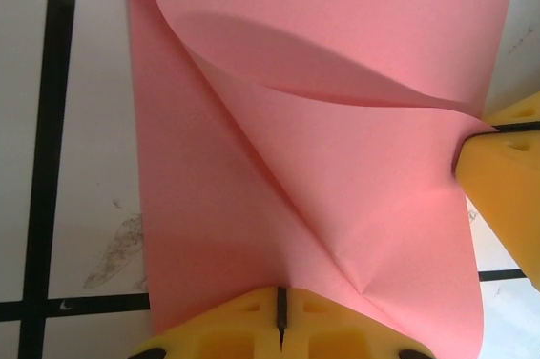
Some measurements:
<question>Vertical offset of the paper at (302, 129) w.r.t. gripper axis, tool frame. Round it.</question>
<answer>Move 4 centimeters up.</answer>
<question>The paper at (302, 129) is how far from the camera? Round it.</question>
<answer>Somewhere near 8 centimeters.</answer>
